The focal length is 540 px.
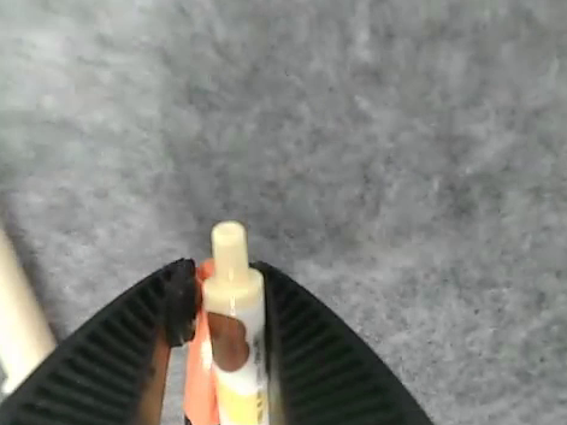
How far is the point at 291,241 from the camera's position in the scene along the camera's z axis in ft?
0.416

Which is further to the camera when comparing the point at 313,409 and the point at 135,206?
the point at 135,206

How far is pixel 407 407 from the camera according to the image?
88mm

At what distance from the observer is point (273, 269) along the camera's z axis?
4.90 inches

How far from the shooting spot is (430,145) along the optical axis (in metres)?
0.117

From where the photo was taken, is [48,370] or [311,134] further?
[311,134]

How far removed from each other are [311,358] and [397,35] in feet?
0.212

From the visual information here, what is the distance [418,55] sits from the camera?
0.110 meters

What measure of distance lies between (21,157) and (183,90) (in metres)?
0.041

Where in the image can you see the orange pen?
[195,407]

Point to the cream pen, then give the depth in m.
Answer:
(231,335), 0.110 m

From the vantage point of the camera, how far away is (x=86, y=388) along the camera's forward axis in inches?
3.46

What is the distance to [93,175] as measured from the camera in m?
0.121

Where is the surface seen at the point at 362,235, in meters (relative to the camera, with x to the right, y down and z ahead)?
(0.018, 0.005, 0.126)

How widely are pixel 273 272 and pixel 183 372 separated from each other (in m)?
0.039

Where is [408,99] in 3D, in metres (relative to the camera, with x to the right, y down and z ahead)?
(0.026, -0.024, 0.113)

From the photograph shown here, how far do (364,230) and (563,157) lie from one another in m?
0.044

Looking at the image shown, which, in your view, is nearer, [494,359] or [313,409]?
[313,409]

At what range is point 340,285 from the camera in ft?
0.429
